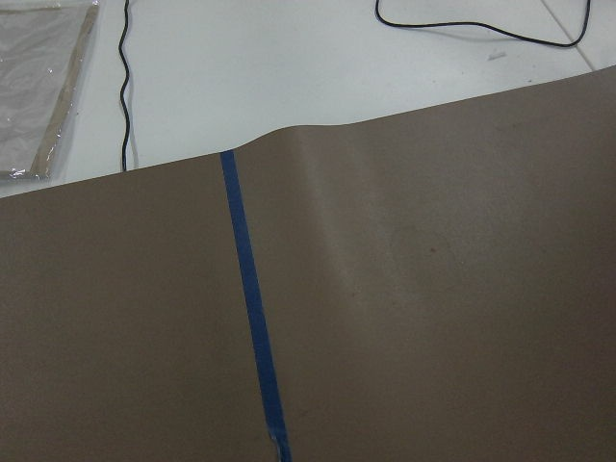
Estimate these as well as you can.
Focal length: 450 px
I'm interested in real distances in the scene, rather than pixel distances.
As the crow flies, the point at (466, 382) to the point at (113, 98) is 47.2 cm.
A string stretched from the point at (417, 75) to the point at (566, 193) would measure 25.7 cm.
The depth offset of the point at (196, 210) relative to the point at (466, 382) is 6.1 cm.
